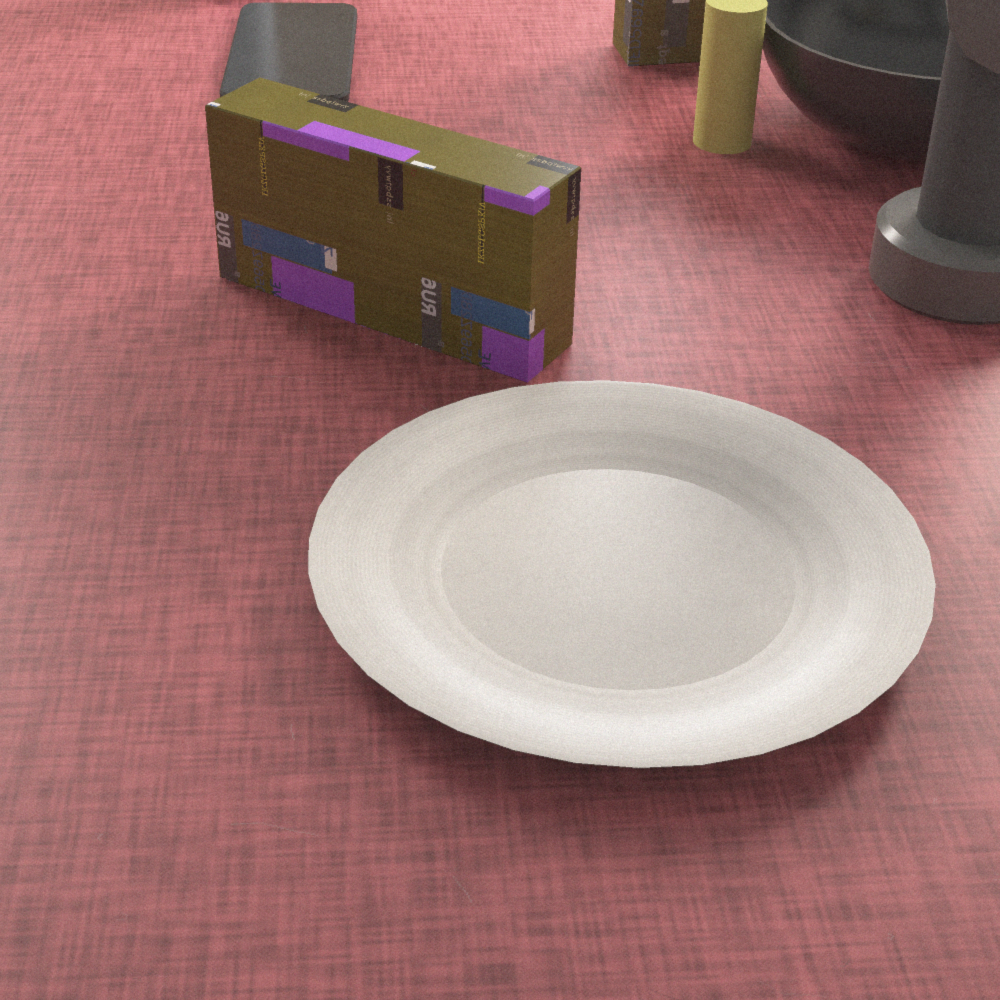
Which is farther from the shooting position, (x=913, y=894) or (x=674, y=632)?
(x=674, y=632)

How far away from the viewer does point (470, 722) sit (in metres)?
0.57

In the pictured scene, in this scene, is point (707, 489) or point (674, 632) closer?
point (674, 632)

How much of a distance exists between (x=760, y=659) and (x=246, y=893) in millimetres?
204

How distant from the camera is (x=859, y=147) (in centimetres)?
96.7

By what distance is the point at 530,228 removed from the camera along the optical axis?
28.61 inches

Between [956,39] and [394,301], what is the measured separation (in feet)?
0.91

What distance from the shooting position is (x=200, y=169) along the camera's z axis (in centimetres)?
94.7

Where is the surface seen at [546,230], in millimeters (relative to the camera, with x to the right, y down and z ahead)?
(20, -117, 738)

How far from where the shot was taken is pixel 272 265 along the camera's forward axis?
2.698 ft

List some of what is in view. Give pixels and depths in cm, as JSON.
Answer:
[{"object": "box", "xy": [396, 225], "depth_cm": 76.7}, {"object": "cylinder", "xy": [729, 75], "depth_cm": 95.0}]

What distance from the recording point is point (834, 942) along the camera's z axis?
51.7 cm

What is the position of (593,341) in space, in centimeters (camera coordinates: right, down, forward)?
(4.4, -7.5, 80.4)

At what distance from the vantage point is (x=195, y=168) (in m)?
0.95

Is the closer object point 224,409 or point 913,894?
point 913,894

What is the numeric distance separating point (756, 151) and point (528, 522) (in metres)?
0.39

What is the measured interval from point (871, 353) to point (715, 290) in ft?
0.29

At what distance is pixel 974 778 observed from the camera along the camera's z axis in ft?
1.89
